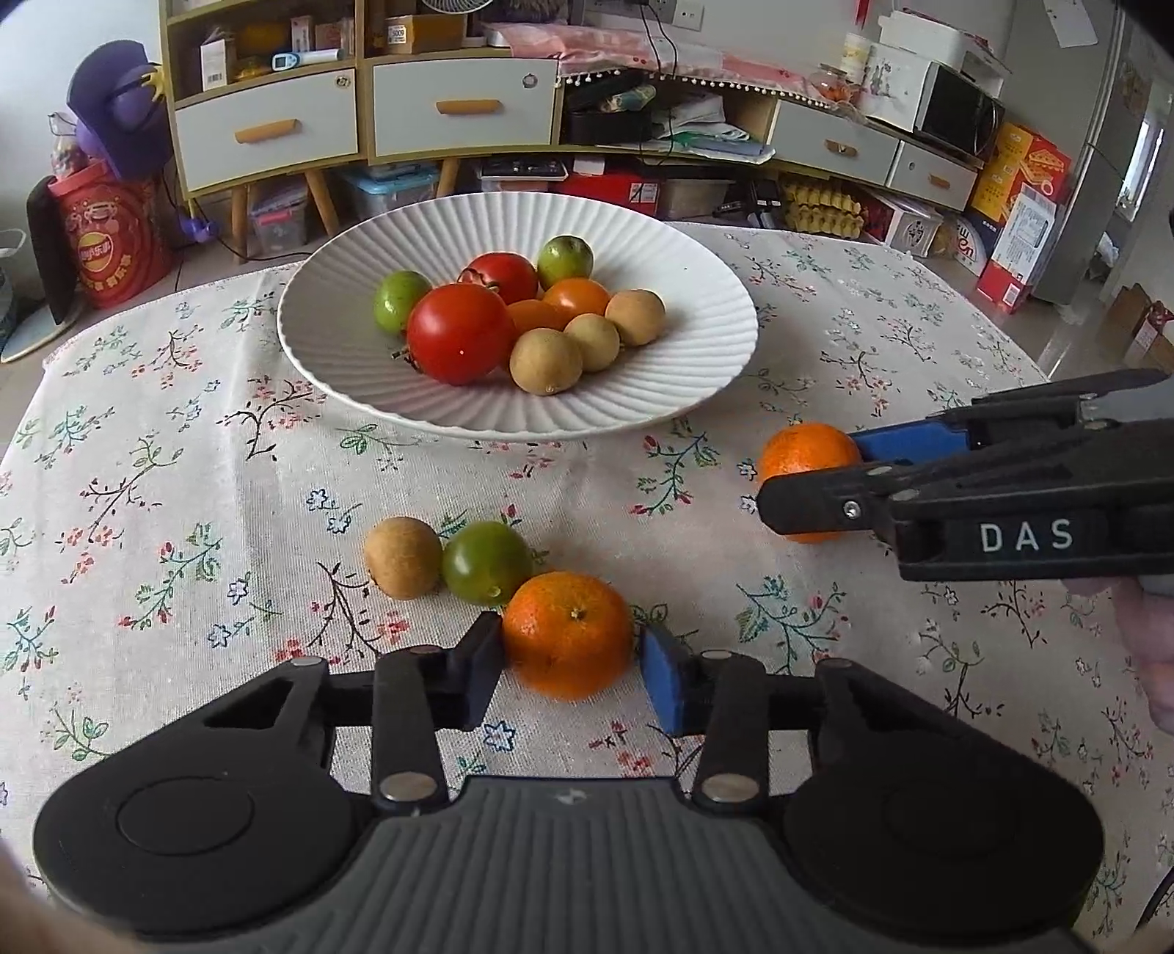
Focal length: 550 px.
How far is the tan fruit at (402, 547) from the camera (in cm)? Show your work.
Actual span ≈ 2.5 cm
Opposite edges: (402, 516), (402, 599)
Apparent span = 599 - 516 = 83 px
Depth = focal length * actual span / apparent span = 550 * 2.5 / 83 = 16.6 cm
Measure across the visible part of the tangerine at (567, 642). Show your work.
Actual span ≈ 3.5 cm
Opposite edges: (567, 572), (567, 701)
Apparent span = 701 - 572 = 129 px
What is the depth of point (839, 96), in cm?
106.2
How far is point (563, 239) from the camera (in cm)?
23.6
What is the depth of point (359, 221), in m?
1.03
